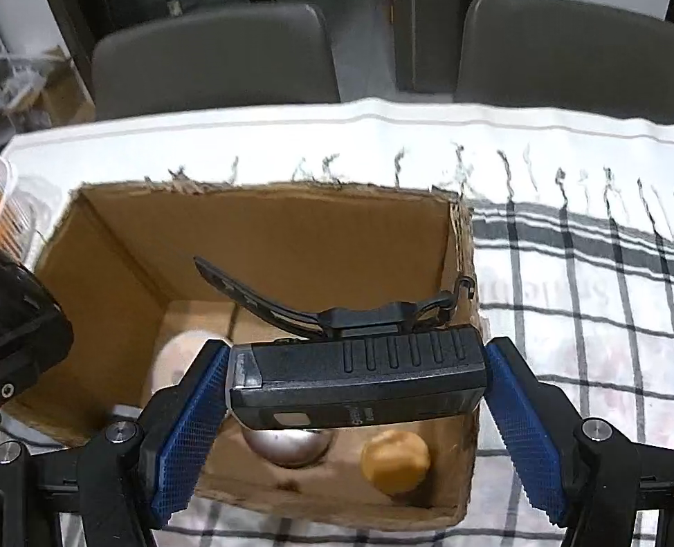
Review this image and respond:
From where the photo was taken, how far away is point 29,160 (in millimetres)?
525

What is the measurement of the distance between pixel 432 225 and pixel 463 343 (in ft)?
0.346

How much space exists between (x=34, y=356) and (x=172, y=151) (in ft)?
1.352

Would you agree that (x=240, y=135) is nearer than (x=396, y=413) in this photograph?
No

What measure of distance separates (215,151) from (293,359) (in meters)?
0.403

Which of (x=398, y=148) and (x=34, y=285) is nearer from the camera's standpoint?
(x=34, y=285)

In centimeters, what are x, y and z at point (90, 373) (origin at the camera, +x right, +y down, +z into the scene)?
(-16.6, 7.1, 24.8)

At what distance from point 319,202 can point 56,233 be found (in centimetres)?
16.0

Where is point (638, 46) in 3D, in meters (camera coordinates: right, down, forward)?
(0.402, -0.294, 0.403)

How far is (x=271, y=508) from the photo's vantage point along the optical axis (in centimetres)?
13.2

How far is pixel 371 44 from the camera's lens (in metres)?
1.917

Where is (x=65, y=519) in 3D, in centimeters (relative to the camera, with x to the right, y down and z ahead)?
(-22.4, 20.9, 25.5)

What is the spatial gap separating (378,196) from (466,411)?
0.113m

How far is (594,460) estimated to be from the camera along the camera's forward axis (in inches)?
2.64

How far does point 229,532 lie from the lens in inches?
9.90

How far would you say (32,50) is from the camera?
3.982 ft

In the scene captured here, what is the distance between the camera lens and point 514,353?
107 millimetres

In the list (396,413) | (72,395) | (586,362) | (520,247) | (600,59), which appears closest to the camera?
(396,413)

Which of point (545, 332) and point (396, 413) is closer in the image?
point (396, 413)

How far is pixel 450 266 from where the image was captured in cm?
21.4

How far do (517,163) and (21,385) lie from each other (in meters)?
0.437

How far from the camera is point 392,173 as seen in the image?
41.1 cm

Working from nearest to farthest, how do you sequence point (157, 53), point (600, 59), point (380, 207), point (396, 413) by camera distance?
point (396, 413)
point (380, 207)
point (600, 59)
point (157, 53)
